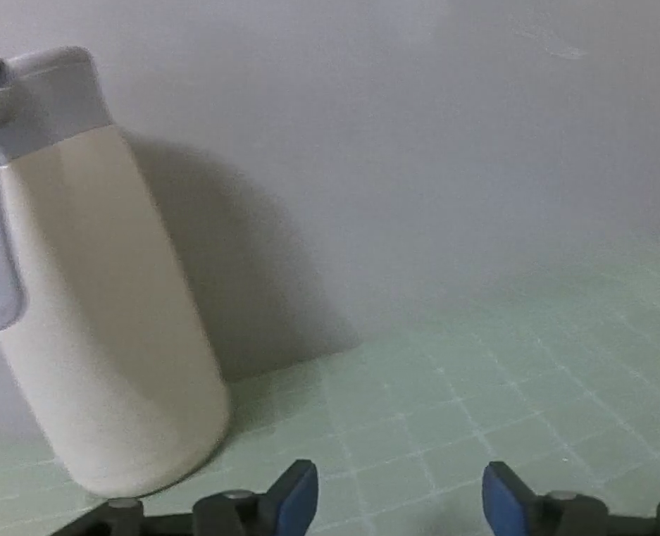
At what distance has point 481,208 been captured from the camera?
15.91 inches

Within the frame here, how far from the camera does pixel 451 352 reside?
36.7 cm

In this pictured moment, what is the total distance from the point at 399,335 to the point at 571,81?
256 mm

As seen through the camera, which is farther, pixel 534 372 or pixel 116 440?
pixel 534 372

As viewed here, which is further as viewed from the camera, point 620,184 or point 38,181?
point 620,184

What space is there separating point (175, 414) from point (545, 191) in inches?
12.88

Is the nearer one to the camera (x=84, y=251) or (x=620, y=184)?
(x=84, y=251)

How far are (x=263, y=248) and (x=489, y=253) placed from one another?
0.590 ft

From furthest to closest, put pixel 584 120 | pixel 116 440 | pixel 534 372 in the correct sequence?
pixel 584 120, pixel 534 372, pixel 116 440

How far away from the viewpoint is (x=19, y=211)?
0.768ft

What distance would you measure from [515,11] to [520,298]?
0.24m

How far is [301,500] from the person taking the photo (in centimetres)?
11.1

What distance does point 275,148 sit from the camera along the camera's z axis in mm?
377

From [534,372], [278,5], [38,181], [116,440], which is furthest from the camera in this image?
[278,5]

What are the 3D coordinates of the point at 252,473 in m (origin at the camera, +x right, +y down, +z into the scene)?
(-0.048, 0.120, 0.292)

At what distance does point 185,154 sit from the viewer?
372mm

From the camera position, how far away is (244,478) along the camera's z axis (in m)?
0.29

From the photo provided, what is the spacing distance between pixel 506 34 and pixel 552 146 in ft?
0.33

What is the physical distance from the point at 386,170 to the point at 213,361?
186mm

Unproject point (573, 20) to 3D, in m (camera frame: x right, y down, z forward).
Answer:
(0.189, -0.213, 0.366)

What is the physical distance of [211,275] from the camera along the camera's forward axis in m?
0.40

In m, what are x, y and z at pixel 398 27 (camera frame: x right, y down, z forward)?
(0.045, -0.181, 0.361)

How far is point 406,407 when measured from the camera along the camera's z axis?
1.047ft
